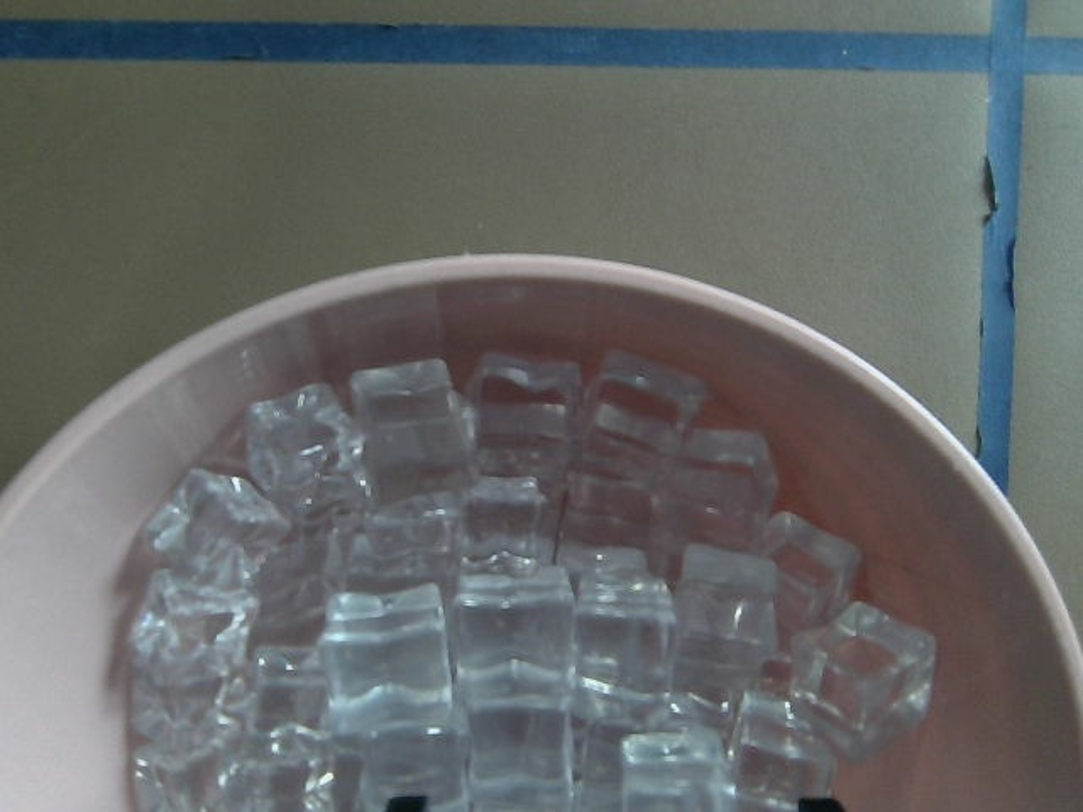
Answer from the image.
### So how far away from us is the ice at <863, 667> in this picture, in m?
0.167

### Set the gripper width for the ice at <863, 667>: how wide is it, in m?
0.031

